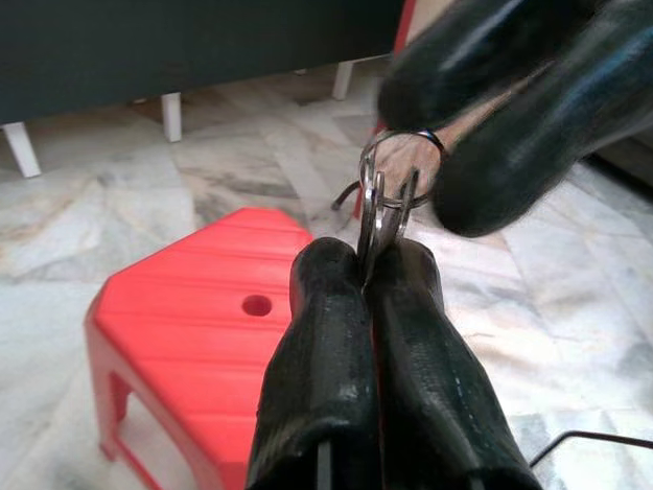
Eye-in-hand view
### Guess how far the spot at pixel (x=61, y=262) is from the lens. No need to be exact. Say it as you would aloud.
nine hundred thirty-one millimetres

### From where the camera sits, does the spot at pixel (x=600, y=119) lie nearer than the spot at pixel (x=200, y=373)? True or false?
true

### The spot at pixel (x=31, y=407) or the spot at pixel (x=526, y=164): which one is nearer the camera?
the spot at pixel (x=526, y=164)

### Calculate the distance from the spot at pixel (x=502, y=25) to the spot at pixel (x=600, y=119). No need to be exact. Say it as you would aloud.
twenty-nine millimetres

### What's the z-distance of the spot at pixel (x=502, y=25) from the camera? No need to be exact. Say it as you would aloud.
eighty-nine millimetres

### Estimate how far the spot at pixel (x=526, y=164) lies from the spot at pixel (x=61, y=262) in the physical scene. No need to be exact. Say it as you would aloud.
one thousand fifty-eight millimetres

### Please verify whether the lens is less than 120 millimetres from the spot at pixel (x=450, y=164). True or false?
true

